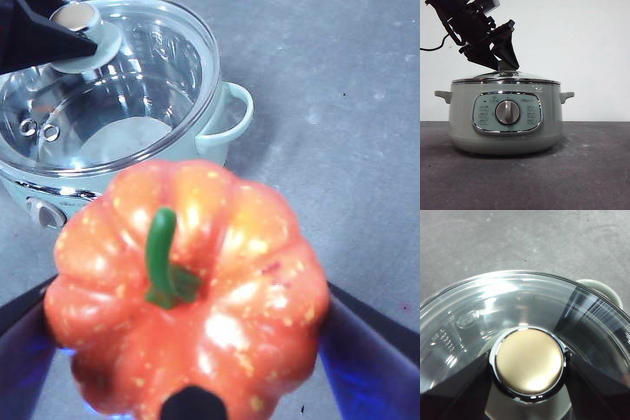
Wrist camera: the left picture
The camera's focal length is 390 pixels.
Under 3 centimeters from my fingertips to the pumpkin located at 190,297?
no

